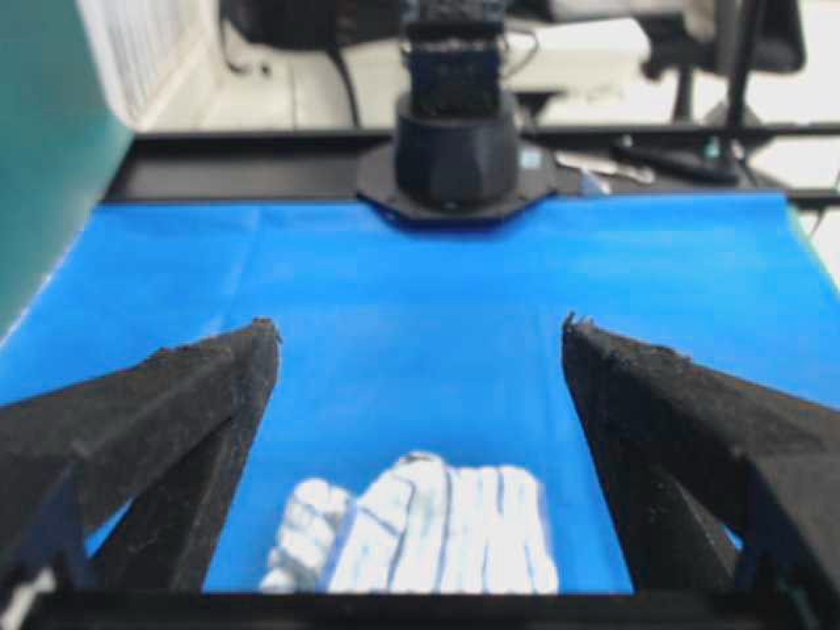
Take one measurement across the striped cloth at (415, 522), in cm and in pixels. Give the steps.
True size ≈ 14.8 cm
Edges: (283, 522), (548, 524)
Size in pixels = √((548 - 283)² + (524 - 522)²) = 265 px
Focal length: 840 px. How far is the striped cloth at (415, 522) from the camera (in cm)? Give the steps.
Distance = focal length × true size / size in pixels = 840 × 14.8 / 265 = 46.9 cm
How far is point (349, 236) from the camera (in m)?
0.796
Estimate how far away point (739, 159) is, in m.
0.919
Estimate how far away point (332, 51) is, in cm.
145.0
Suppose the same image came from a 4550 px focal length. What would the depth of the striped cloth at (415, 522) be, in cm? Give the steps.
Distance = focal length × true size / size in pixels = 4550 × 14.8 / 265 = 254.1 cm
